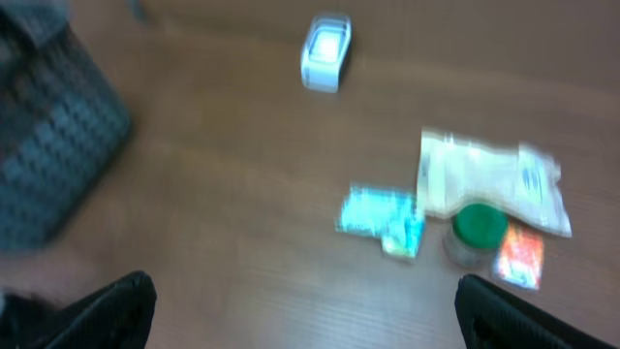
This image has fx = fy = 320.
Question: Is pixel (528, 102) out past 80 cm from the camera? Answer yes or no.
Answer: no

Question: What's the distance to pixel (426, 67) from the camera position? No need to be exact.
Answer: 69 cm

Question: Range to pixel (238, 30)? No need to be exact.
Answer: 89 cm

